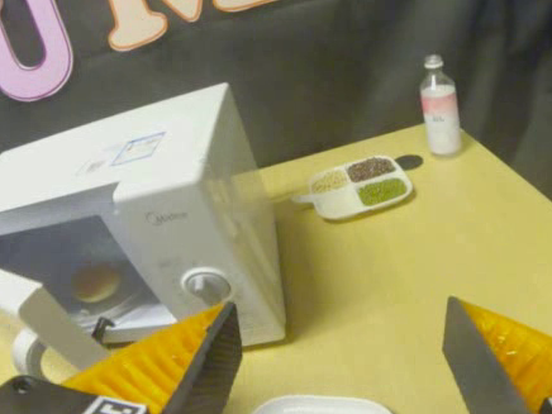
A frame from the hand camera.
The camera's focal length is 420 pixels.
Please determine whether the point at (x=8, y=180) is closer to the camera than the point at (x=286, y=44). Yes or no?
Yes.

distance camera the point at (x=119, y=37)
Approx. 64.4 cm.

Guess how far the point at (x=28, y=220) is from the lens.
Approx. 35.0 cm.

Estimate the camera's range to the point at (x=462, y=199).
Approx. 52.7 cm.

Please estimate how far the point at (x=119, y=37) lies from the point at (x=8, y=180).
Approx. 38.1 cm.

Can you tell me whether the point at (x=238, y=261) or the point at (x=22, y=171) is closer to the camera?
The point at (x=238, y=261).

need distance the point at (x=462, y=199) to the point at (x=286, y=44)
Approx. 42.3 cm.

